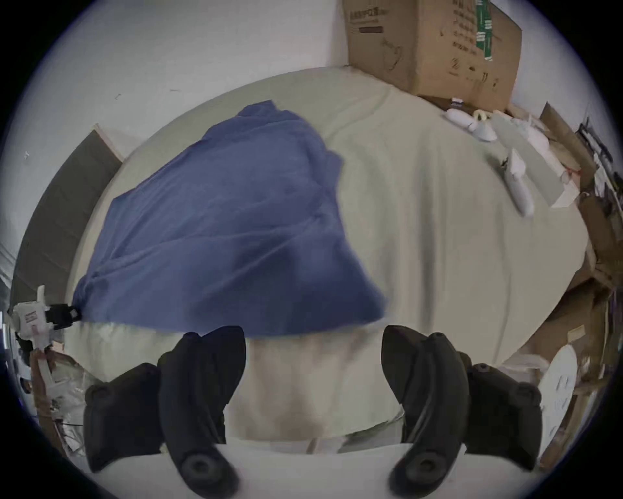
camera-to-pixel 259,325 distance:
15.5 cm
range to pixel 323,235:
18.4 cm
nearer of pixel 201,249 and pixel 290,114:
pixel 201,249
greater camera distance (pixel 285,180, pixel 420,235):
pixel 285,180
